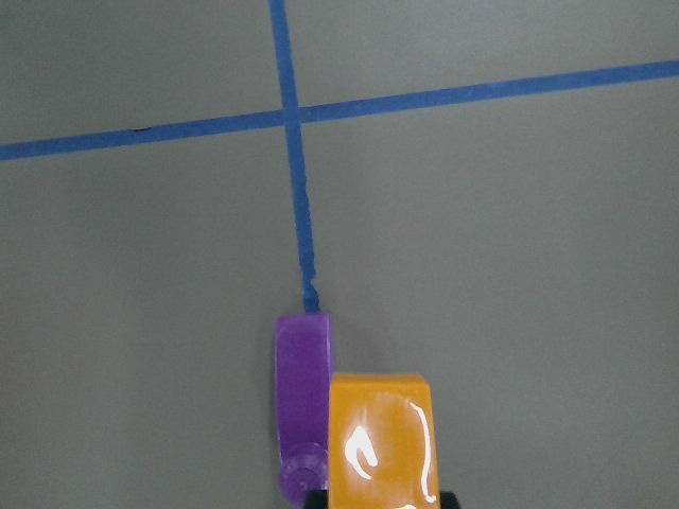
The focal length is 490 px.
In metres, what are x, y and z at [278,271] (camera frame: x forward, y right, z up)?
(0.301, -0.038, -0.012)

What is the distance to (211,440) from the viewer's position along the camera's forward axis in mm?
299

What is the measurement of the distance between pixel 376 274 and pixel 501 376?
9.6 cm

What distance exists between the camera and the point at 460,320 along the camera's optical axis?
294 millimetres

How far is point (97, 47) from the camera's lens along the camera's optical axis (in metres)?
0.312

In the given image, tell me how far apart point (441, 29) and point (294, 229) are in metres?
0.152

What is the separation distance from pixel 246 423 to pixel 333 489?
17.0cm

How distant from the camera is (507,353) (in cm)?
29.1

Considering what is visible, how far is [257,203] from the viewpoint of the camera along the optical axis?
30.3 centimetres

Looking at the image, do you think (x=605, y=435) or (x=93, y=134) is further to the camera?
(x=93, y=134)

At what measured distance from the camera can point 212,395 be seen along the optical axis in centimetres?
30.0

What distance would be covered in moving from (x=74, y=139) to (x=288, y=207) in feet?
0.471

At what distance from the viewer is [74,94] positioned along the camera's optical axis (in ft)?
1.023

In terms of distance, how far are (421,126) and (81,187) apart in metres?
0.216

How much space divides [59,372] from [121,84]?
186 mm

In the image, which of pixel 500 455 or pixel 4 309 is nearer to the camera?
pixel 500 455

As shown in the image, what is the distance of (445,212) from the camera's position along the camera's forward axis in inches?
11.67

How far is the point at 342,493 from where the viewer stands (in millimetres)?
140

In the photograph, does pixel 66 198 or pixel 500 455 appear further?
pixel 66 198

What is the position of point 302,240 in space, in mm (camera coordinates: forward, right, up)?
(301, -23, 8)

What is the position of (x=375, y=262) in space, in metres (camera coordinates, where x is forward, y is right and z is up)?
(0.298, 0.021, -0.006)
